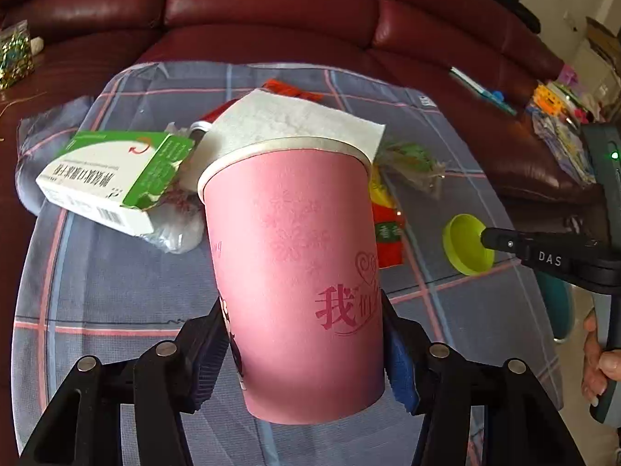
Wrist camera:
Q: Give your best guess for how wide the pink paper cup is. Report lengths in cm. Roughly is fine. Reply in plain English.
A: I'd estimate 5 centimetres.
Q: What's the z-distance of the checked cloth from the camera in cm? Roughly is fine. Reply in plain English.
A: About 20 centimetres.
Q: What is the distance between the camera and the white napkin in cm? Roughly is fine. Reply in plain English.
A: I'd say 23 centimetres.
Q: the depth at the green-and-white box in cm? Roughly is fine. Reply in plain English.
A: Its depth is about 18 centimetres.
